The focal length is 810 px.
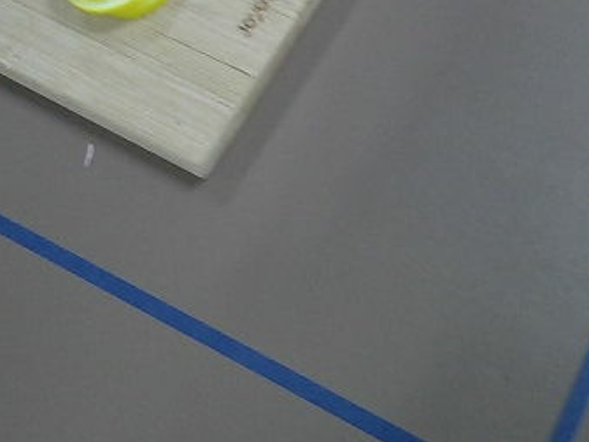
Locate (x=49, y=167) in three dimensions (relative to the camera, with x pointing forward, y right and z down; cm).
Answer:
(47.7, -14.4, -3.1)

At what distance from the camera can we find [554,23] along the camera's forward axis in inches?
18.56

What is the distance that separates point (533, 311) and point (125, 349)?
21.4 centimetres

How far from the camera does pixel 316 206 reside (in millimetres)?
448

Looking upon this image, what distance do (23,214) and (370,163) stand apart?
0.201 m

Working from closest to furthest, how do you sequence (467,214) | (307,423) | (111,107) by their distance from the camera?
(307,423) < (467,214) < (111,107)

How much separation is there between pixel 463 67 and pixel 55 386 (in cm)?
28.8

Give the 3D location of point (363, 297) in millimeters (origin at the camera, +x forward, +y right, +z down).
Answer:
(427, 36, 40)

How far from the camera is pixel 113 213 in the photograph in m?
0.461

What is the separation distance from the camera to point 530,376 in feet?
1.319

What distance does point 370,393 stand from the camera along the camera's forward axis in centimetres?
40.8

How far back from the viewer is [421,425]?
40.0 cm

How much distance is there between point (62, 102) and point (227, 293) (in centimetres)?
15.7

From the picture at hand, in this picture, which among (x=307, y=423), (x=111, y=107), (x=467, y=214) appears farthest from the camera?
(x=111, y=107)

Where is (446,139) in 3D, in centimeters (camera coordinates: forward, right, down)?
(45.4, 8.5, -4.6)

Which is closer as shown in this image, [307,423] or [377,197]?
[307,423]

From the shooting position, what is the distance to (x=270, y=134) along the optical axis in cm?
46.7

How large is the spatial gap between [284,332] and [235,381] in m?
0.036

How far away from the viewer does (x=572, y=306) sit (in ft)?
1.353

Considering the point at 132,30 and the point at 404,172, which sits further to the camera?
the point at 132,30

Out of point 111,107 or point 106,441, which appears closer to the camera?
point 106,441

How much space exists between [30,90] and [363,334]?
0.255 meters

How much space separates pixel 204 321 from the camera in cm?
43.2
